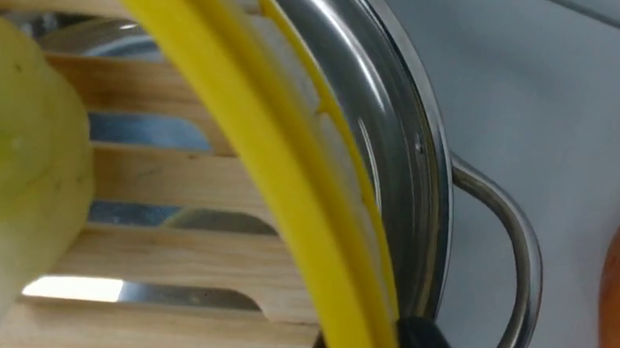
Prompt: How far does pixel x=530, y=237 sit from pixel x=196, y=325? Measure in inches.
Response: 5.9 inches

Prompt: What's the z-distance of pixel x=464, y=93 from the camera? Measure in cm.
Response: 33.5 centimeters

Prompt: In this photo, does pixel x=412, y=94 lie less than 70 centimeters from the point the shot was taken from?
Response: Yes

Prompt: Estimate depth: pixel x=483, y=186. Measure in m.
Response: 0.258 meters

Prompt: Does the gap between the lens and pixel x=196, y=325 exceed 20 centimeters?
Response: No

